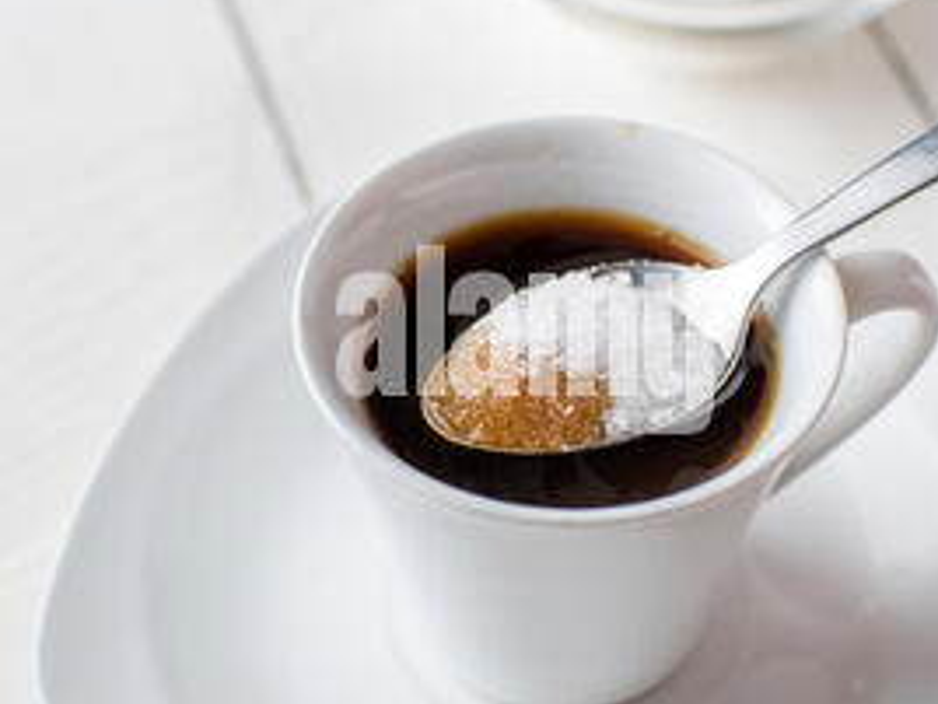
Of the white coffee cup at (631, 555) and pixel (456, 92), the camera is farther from pixel (456, 92).
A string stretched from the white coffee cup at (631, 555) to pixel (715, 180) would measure 5.4 centimeters.
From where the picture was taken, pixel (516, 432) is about 37.4 centimeters away.
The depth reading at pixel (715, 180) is 38.4 centimeters.
